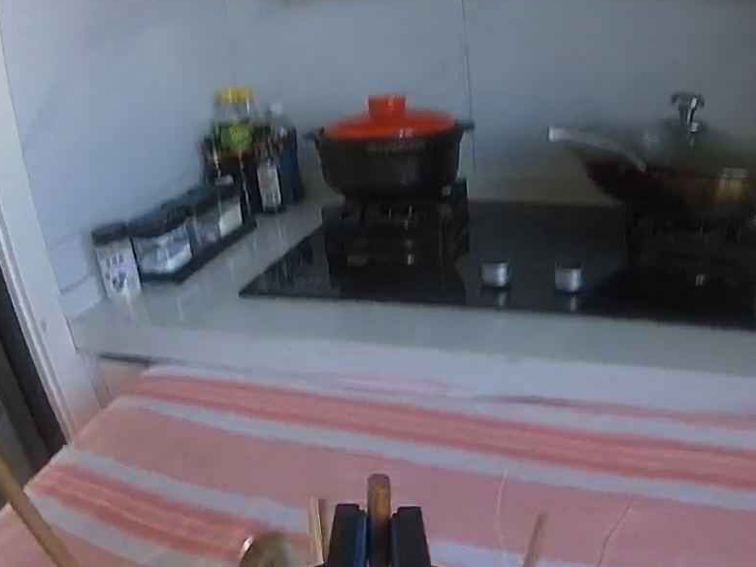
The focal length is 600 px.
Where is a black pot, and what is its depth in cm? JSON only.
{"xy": [419, 162], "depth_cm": 78.5}
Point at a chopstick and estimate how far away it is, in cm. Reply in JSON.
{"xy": [532, 551], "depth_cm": 43.3}
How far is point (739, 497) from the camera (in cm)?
44.2
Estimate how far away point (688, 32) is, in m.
0.806
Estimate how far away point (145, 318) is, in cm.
76.2
